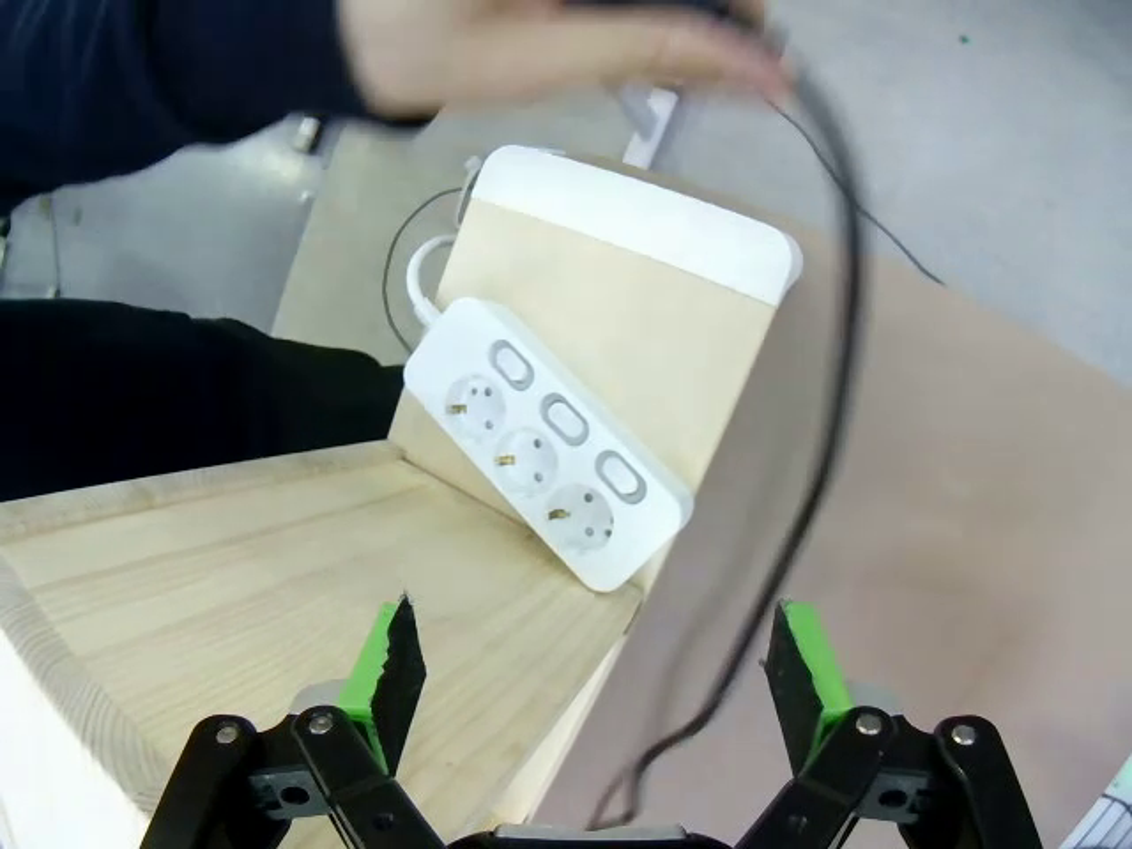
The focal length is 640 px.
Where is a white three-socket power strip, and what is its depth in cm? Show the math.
Pixel: (550, 444)
Edges: (428, 327), (654, 553)
Span in pixels = √((654 - 428)² + (553 - 327)²) = 320 px
Actual span ≈ 18.1 cm
Distance from the camera = focal length × actual span / span in pixels = 640 × 18.1 / 320 = 36.2 cm
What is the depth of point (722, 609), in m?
0.405
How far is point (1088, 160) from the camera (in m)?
0.933
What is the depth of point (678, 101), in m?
1.255
